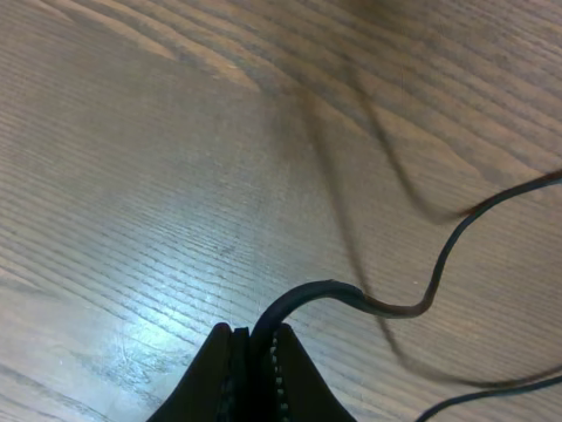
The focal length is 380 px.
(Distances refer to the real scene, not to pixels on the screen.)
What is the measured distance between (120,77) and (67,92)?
0.122 ft

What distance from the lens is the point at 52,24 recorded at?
241 mm

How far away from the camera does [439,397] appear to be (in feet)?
0.915

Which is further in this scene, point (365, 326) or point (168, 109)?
point (365, 326)

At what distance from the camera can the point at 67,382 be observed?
0.855 feet

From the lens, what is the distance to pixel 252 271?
0.863 feet

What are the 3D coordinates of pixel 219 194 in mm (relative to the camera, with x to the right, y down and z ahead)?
(-42, -12, 257)

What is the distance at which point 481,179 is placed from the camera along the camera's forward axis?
10.57 inches

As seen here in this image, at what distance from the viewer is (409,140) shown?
263 millimetres

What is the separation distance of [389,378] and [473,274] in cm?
9.4

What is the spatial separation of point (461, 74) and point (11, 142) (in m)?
0.308

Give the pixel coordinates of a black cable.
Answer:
(438, 264)

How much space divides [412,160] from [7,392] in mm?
331

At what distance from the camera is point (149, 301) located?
0.260 metres

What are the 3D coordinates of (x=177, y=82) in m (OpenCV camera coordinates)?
(-0.070, -0.086, 0.250)

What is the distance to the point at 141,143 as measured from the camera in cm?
25.1
